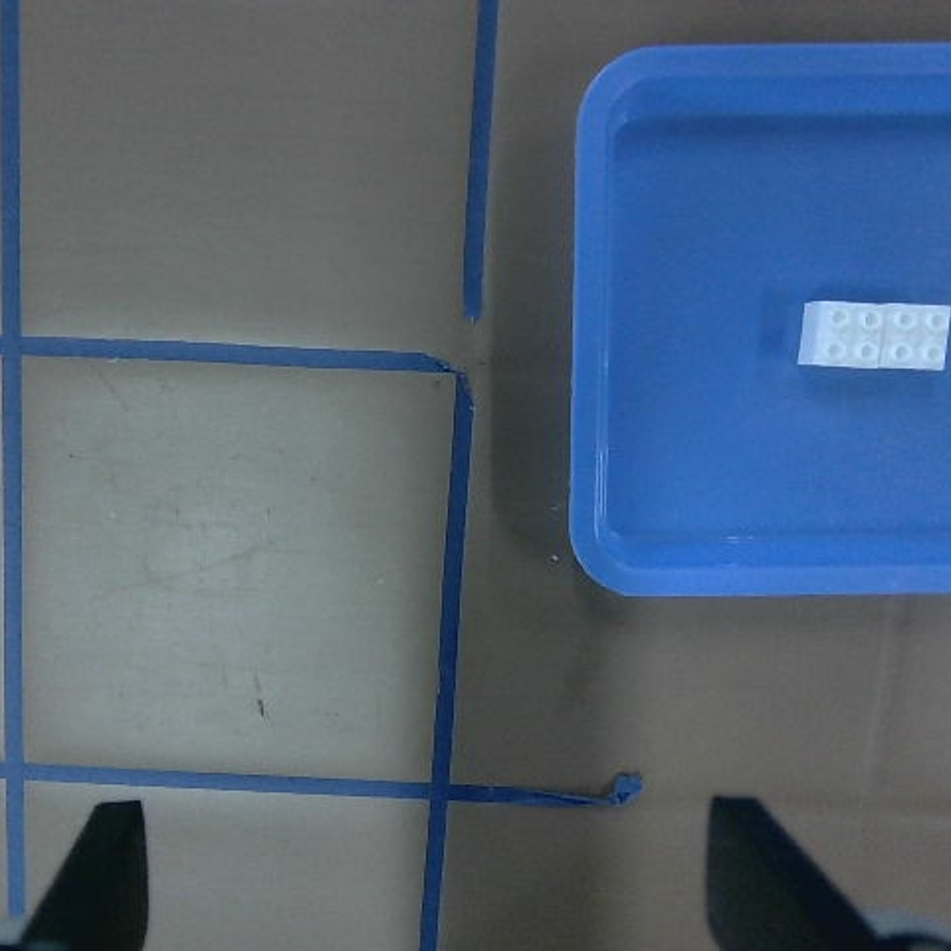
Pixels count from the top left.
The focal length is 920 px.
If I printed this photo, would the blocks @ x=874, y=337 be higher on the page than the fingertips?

Yes.

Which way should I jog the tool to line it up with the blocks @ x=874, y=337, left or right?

Right, no doubt.

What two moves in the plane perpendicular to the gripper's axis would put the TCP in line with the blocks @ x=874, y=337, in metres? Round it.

The gripper should go 0.24 metres to the right and 0.10 metres up.

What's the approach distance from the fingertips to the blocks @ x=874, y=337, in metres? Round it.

Close to 0.30 metres.

